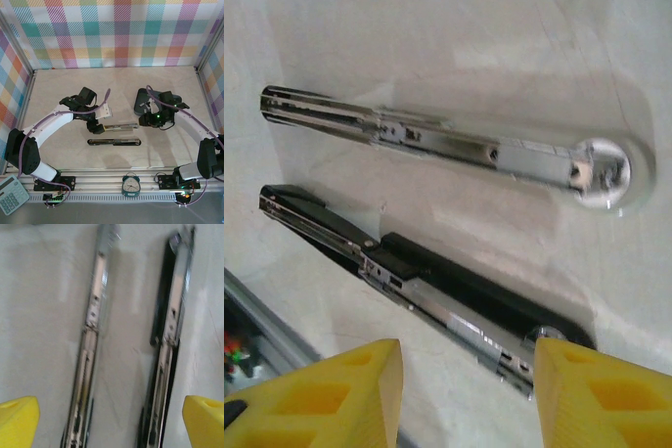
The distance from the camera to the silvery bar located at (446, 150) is 192 millimeters.
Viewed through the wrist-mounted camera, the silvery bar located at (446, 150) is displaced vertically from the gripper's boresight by 17 millimeters up.
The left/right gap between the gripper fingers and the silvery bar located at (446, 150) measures 9 millimeters to the left.
